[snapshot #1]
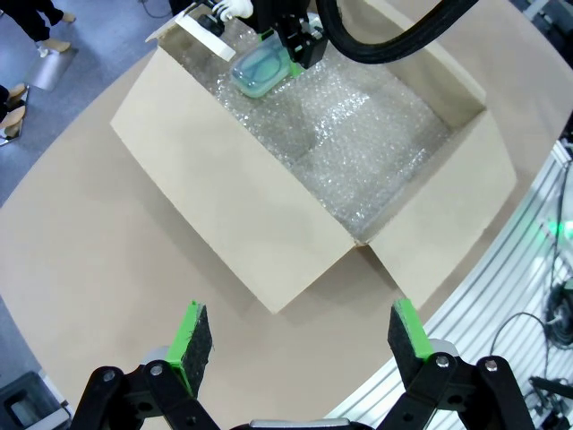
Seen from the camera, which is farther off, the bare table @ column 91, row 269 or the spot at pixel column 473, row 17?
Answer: The spot at pixel column 473, row 17.
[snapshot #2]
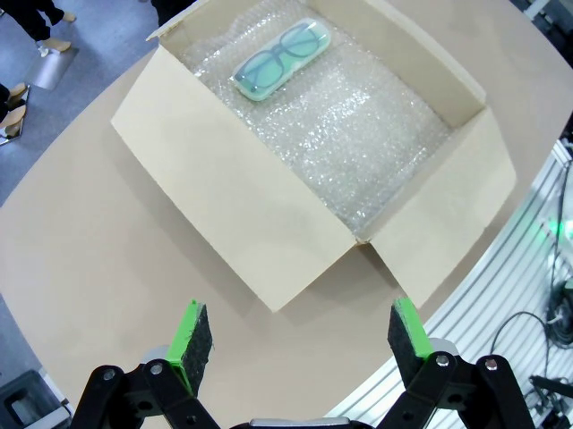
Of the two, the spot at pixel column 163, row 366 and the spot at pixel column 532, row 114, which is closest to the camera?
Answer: The spot at pixel column 163, row 366.
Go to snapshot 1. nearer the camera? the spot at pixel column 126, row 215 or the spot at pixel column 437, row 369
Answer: The spot at pixel column 437, row 369.
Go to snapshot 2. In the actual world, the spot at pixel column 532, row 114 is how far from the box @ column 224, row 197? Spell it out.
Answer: Fifty-seven centimetres.
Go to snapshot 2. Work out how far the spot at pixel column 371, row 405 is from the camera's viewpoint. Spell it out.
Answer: Fifty-one centimetres.
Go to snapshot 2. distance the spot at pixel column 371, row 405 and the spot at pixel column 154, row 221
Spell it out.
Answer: Forty-nine centimetres.
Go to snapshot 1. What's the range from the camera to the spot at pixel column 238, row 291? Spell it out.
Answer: Forty-one centimetres.
